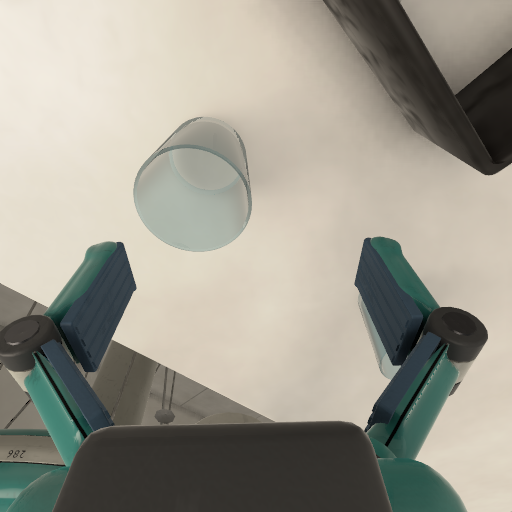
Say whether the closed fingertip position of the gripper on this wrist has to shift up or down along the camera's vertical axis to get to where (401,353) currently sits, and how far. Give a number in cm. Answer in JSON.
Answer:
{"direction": "down", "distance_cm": 2.9}

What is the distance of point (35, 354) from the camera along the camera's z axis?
84 mm

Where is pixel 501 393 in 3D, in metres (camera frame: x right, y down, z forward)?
(0.393, 0.220, 0.512)

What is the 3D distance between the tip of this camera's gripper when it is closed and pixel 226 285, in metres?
0.237

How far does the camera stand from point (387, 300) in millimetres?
110

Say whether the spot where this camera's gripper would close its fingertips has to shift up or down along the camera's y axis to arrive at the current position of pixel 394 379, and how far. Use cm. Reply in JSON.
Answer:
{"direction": "down", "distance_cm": 2.8}

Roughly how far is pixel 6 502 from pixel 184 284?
37.7cm

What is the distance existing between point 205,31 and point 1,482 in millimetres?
575

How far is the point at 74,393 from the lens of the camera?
0.075 meters

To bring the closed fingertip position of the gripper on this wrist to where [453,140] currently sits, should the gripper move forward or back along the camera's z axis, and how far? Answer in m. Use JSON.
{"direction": "forward", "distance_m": 0.059}

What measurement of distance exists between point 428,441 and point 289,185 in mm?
593

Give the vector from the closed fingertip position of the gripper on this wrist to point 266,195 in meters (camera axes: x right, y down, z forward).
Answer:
(0.015, -0.060, 0.169)

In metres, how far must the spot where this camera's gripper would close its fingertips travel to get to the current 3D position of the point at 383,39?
0.144

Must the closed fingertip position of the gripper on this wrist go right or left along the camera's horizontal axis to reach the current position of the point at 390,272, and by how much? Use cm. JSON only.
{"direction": "right", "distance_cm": 5.1}

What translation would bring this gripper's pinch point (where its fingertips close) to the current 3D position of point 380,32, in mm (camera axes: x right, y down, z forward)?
(70, -120, 32)

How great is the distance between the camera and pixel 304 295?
0.381 meters

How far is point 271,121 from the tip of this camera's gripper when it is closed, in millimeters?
174

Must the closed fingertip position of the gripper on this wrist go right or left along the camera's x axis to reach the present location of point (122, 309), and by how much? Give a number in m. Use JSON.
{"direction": "left", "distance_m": 0.048}

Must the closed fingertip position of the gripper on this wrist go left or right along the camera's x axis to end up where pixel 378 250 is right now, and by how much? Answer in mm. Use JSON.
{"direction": "right", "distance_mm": 51}

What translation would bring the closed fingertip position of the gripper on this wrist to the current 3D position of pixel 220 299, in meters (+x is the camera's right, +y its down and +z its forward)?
(-0.038, 0.049, 0.246)
